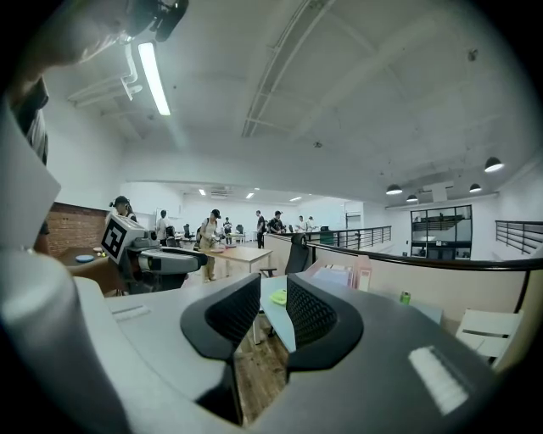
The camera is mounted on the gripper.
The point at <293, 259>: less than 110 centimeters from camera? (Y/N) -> N
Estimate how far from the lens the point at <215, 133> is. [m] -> 2.679 meters
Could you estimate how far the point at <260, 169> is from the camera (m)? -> 3.027 meters
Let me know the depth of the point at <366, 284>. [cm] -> 46.5 centimeters
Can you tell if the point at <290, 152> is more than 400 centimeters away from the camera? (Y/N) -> N
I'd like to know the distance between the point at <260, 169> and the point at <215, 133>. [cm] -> 144.4 centimeters
